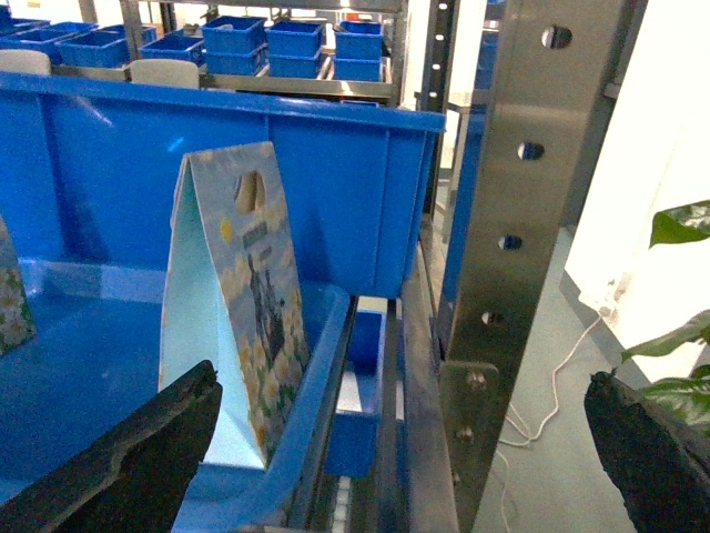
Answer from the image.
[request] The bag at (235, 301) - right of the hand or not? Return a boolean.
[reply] False
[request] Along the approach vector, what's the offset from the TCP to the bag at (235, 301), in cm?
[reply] Approx. 9.8 centimeters.
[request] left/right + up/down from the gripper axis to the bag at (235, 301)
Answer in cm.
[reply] Left: 7.1 centimeters and down: 4.6 centimeters.
